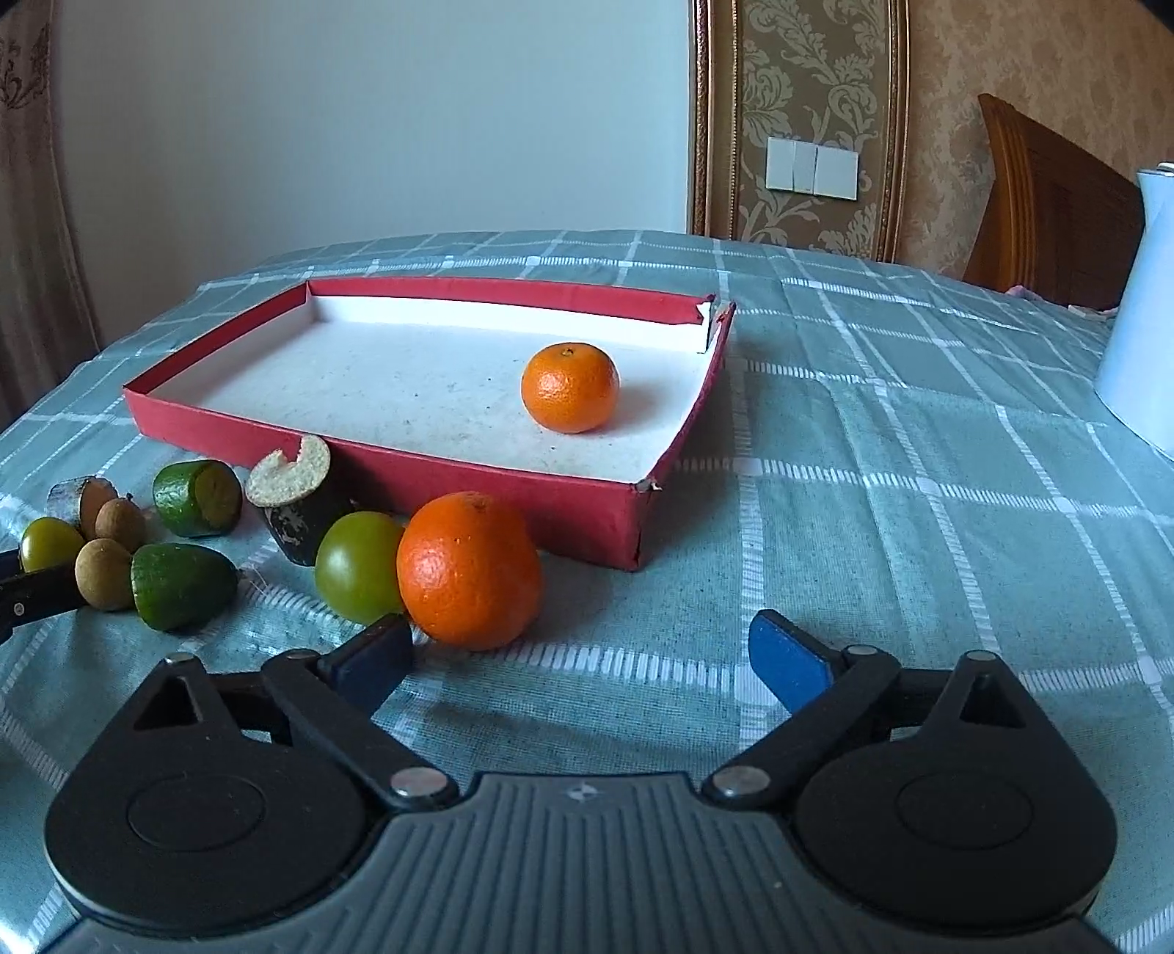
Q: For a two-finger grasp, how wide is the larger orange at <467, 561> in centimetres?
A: 3.8 centimeters.
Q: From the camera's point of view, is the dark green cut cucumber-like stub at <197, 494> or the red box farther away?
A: The red box.
